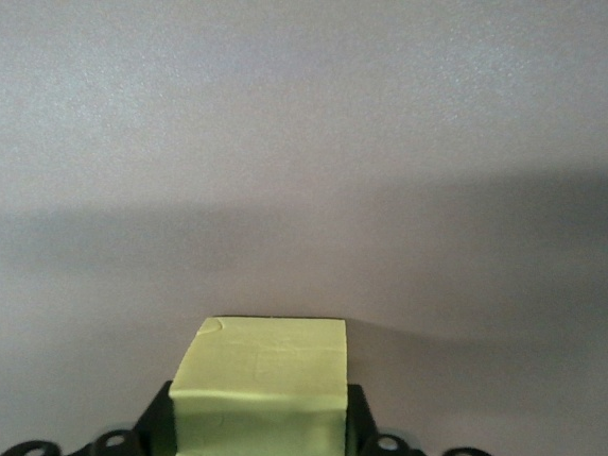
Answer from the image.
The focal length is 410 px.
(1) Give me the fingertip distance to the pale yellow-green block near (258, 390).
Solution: 3.3 cm
